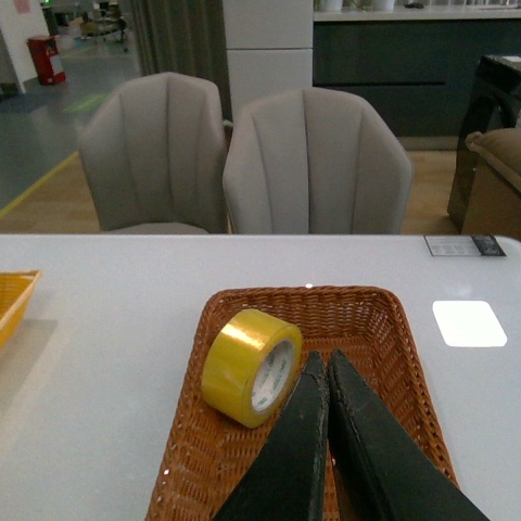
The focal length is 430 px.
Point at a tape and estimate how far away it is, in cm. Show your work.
Location: (253, 358)
Opposite edges: (230, 417), (272, 317)
Span in pixels = sqrt((272 - 230)^2 + (417 - 317)^2) = 108 px
Actual span ≈ 10.9 cm
Depth = focal length * actual span / span in pixels = 430 * 10.9 / 108 = 43.4 cm
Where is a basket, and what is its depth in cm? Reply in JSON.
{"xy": [354, 319], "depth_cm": 57.3}
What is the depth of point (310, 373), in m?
0.088
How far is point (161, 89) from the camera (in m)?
1.270
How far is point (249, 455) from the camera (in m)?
0.437
